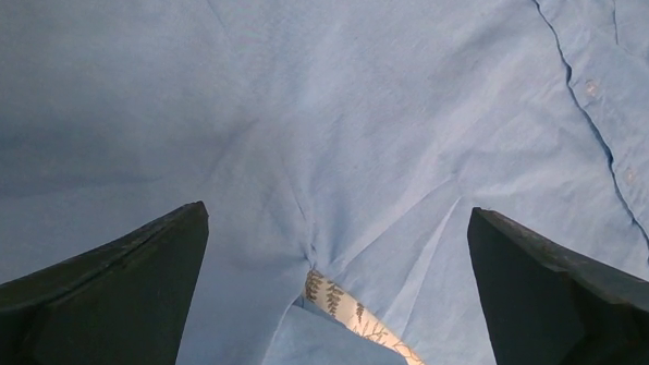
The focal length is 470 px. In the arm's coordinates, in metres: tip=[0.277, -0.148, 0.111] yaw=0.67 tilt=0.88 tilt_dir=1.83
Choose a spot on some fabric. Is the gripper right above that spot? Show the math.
Fabric: pixel (343, 67)
Spot straight below the gripper: (254, 181)
Error right in the image ≈ 0.049 m
Error up in the image ≈ 0.061 m
Image right, in the arm's axes = (cos(yaw), sin(yaw)) = (cos(0.67), sin(0.67)) = (0.784, 0.621)
Image up, in the arm's axes = (-sin(yaw), cos(yaw)) = (-0.621, 0.784)
Move = error right × image right + error up × image up = 0.049 × (0.784, 0.621) + 0.061 × (-0.621, 0.784) = (0.001, 0.078) m
Goal = tip + move = (0.277, -0.148) + (0.001, 0.078) = (0.278, -0.070) m
Distance to move = √(0.001² + 0.078²) = 0.078 m
Lined up (within 0.02 m)? 0.078 ≥ 0.02, so no
